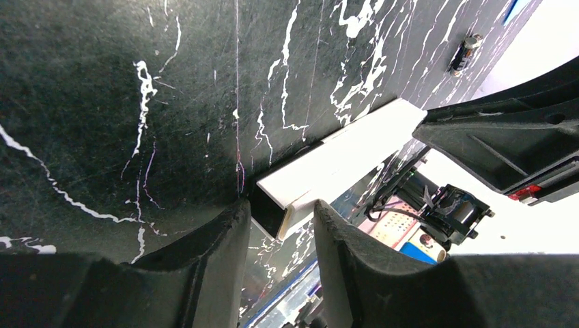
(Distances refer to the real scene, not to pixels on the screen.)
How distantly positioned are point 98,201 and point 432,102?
35.0 cm

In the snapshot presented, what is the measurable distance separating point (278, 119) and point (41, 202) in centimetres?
8.3

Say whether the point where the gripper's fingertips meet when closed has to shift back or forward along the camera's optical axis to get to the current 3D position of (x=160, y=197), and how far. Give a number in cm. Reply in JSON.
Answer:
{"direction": "back", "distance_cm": 4.8}

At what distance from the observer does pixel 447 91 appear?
0.367m

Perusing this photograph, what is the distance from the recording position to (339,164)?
0.517 feet

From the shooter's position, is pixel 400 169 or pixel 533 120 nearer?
pixel 533 120

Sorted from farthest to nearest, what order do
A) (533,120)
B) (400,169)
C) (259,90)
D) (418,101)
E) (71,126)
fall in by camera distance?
(400,169), (418,101), (533,120), (259,90), (71,126)

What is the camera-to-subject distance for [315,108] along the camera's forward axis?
0.142 metres

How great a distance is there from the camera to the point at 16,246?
2.89 inches

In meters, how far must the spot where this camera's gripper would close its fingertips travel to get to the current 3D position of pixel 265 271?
0.151

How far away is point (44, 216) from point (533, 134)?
25.6cm

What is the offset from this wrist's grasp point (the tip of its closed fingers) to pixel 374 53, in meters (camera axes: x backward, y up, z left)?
(-0.001, 0.076, -0.049)

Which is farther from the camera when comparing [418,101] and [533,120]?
[418,101]

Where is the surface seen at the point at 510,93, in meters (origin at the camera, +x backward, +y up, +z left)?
(-0.203, 0.051, -0.158)

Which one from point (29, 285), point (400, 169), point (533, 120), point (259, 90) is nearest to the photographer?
point (29, 285)

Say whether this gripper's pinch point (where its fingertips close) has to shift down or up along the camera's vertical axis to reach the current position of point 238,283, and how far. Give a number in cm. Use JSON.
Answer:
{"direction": "down", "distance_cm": 2.9}

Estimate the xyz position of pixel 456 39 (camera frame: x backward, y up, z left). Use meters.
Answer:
(-0.245, 0.107, -0.145)

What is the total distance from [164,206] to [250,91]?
5.1 cm

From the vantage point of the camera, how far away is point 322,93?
13.8cm

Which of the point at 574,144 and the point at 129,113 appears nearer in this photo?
the point at 129,113

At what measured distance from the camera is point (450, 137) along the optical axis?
21.3cm

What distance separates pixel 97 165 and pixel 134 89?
23mm

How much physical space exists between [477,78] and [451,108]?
13.44 inches

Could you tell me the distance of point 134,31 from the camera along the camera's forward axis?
0.062m

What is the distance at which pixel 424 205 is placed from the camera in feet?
1.723

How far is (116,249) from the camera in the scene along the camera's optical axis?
0.334 ft

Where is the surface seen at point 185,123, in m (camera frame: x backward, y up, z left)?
(-0.089, 0.013, 0.030)
